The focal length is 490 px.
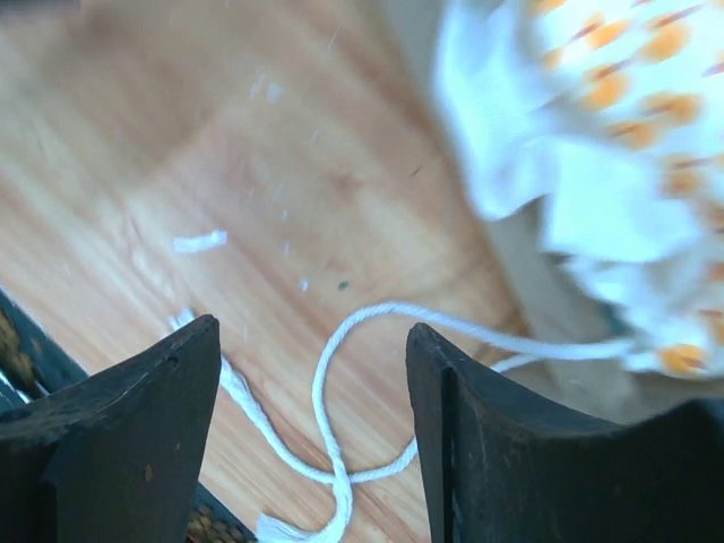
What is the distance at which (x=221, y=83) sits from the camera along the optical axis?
307mm

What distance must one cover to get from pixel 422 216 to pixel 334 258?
0.211ft

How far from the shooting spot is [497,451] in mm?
67

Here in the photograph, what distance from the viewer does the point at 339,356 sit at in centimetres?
31.6

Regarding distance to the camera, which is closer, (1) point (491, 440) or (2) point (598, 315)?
(1) point (491, 440)

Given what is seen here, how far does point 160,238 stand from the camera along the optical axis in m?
0.302

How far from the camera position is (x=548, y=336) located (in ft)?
0.755

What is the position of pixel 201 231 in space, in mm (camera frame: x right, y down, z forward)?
(-103, -26, 305)

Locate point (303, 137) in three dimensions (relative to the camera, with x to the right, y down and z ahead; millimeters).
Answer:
(-38, -87, 313)

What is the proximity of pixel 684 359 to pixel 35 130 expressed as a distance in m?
0.368

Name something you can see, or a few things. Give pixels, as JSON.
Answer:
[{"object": "loose white tie cord", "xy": [318, 396]}]

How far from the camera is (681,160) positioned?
166 mm

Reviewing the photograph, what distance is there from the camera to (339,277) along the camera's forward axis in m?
0.316

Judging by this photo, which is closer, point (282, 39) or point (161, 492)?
point (161, 492)

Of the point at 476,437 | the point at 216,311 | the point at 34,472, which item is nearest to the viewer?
the point at 34,472

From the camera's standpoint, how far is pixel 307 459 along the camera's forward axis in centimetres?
31.3

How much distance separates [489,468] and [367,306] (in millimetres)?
248

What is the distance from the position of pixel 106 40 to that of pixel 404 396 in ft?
0.985
